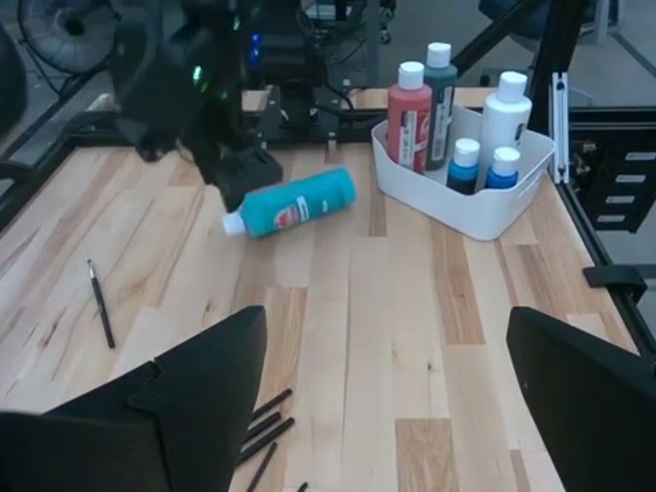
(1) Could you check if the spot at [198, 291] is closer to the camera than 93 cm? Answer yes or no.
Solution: Yes.
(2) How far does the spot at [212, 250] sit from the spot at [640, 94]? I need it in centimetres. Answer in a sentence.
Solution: I'd say 285 cm.
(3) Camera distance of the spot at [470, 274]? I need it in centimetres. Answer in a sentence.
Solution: I'd say 48 cm.
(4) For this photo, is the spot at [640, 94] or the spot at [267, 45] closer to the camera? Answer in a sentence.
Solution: The spot at [267, 45] is nearer.
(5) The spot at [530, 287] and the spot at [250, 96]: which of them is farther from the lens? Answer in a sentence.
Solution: The spot at [250, 96] is the farther one.
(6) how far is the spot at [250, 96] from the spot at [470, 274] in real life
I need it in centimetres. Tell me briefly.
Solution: Close to 54 cm.
